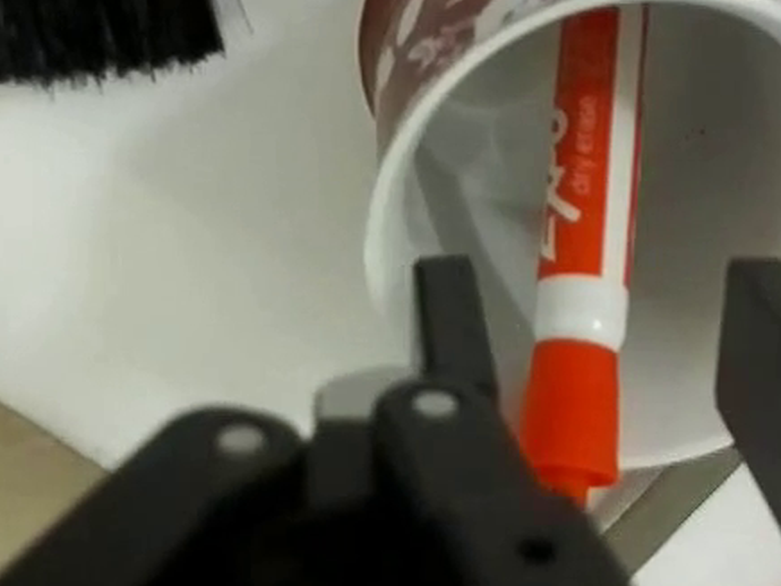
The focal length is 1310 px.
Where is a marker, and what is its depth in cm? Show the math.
Position in the image: (599, 63)
Endpoints: (540, 252), (628, 258)
Size in the image = sqrt((628 - 540)^2 + (258 - 252)^2) = 88 px
True size ≈ 1.4 cm
Distance from the camera = focal length * true size / size in the image = 1310 * 1.4 / 88 = 20.8 cm
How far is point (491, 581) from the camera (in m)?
0.093
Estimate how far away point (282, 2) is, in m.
0.290
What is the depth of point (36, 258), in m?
0.320
